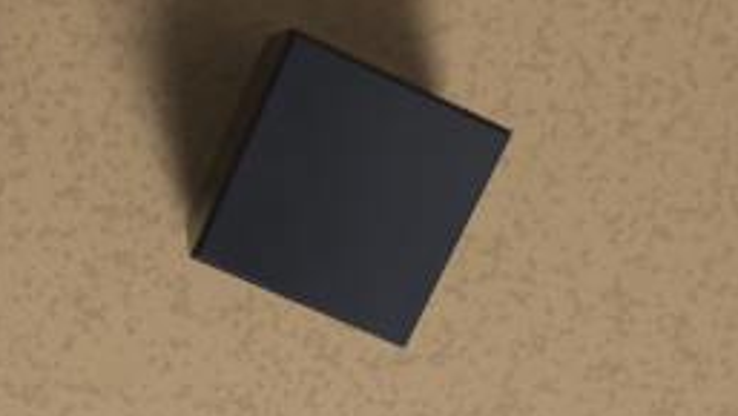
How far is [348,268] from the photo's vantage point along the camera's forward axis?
0.457ft

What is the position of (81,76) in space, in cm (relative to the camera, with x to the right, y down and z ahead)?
(-4.9, -2.3, 16.1)

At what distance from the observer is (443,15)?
0.173 meters

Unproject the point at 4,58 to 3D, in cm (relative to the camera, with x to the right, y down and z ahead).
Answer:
(-6.2, -2.6, 15.8)

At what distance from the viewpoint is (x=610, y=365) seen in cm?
18.9

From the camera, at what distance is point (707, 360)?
0.193m

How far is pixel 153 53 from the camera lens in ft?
0.535

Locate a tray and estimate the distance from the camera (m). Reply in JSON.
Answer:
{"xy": [595, 322], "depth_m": 0.187}

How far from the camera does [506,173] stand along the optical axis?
17.9 cm

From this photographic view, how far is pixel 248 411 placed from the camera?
17.5 cm

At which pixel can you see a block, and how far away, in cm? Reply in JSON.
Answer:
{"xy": [340, 185], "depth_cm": 13.7}

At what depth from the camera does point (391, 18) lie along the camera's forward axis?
0.561ft
